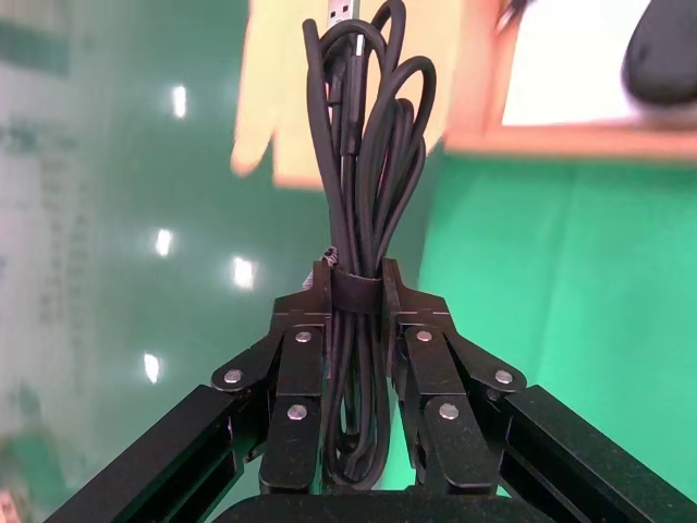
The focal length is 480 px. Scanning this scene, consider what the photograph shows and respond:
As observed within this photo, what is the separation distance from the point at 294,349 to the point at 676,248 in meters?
0.272

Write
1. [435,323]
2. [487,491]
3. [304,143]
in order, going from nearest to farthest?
[487,491]
[435,323]
[304,143]

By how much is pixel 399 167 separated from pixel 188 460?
0.360 ft

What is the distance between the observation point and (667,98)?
0.926ft

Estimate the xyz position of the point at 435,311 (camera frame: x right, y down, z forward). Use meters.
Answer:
(0.025, 0.014, 0.139)

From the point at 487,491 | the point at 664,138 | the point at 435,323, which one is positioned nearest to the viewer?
the point at 487,491

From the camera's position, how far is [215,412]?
0.311 feet

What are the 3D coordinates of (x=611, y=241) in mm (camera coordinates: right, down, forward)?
(169, -13, 310)

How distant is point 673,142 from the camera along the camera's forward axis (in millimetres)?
281

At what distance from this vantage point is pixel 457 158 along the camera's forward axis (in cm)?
37.7

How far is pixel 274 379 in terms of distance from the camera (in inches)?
4.46

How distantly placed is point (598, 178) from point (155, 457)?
12.45 inches

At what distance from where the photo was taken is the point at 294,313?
136 millimetres

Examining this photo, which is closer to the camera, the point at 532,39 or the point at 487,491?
the point at 487,491

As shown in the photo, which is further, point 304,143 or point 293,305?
point 304,143

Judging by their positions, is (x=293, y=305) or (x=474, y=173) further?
(x=474, y=173)

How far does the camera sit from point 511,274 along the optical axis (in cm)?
34.7

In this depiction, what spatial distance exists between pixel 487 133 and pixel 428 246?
0.098 metres

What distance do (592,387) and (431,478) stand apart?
0.277 metres

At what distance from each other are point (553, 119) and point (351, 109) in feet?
0.717

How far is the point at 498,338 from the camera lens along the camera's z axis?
0.351m

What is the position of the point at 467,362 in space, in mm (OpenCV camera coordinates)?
(29, 25, 117)

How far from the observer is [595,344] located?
316mm
